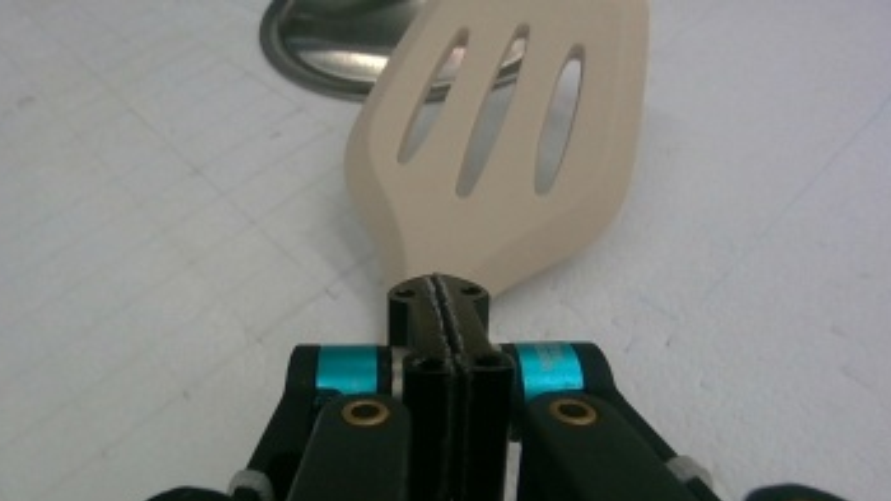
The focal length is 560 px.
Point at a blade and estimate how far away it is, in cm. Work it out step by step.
Location: (497, 153)
Edge pixels: (347, 147), (635, 147)
Apparent span = 635 − 347 = 288 px
Real span ≈ 7.8 cm
Distance = focal length × real span / apparent span = 560 × 7.8 / 288 = 15.2 cm
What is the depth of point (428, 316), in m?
0.088
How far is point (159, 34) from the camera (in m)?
0.268
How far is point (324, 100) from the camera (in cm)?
21.7
